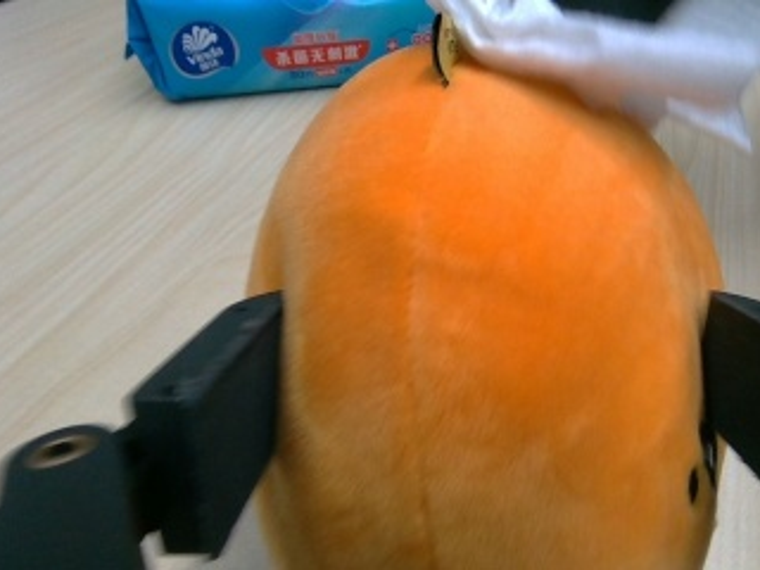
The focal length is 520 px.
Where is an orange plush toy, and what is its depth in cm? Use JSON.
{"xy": [483, 250], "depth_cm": 7.0}
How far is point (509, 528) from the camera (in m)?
0.067
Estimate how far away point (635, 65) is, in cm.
8.8
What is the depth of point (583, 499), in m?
0.070
